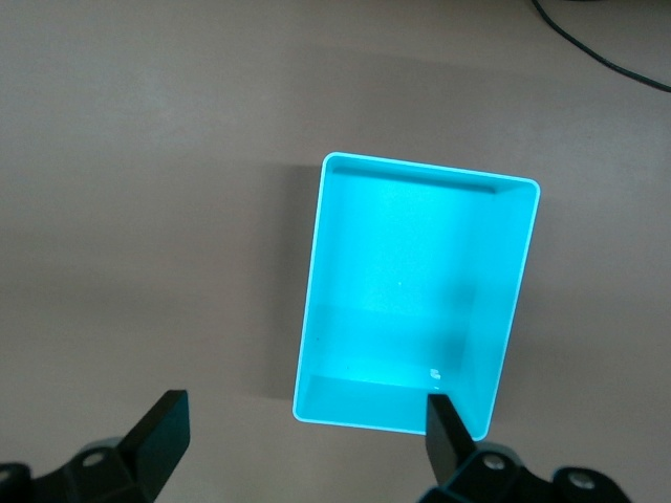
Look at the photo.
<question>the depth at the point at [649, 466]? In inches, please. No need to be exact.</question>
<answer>24 in</answer>
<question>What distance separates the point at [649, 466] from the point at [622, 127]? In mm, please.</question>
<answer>512 mm</answer>
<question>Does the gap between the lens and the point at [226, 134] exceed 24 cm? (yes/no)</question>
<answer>yes</answer>
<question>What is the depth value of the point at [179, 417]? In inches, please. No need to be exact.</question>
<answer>6 in</answer>
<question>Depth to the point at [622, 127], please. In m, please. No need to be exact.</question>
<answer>0.53 m</answer>
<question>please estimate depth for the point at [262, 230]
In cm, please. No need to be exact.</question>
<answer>55 cm</answer>
